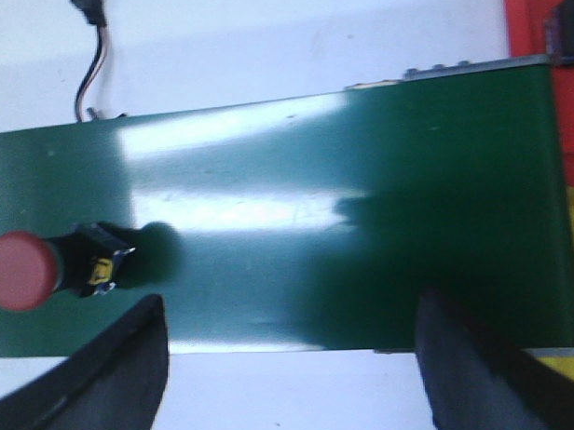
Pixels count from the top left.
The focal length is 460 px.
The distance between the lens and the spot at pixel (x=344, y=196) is 0.261 m.
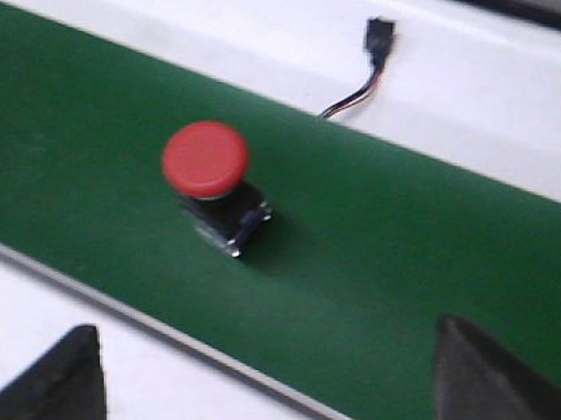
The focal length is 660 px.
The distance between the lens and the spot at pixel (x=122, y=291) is 0.343 m.
